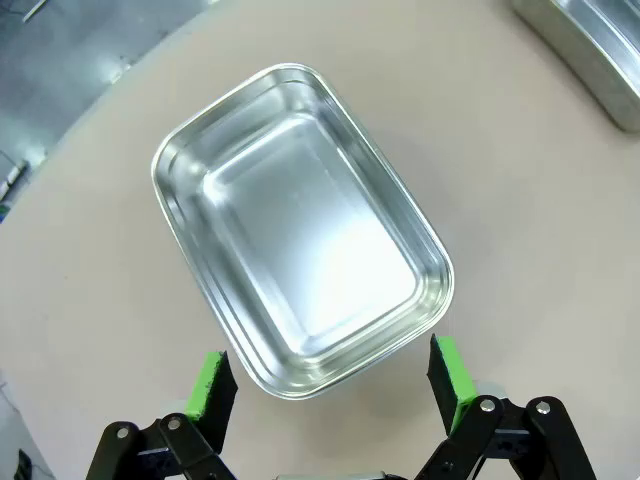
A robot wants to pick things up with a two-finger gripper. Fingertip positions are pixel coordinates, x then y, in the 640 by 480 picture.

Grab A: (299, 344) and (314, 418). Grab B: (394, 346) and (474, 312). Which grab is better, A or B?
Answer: A

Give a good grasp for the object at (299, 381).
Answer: [[365, 189], [402, 167]]

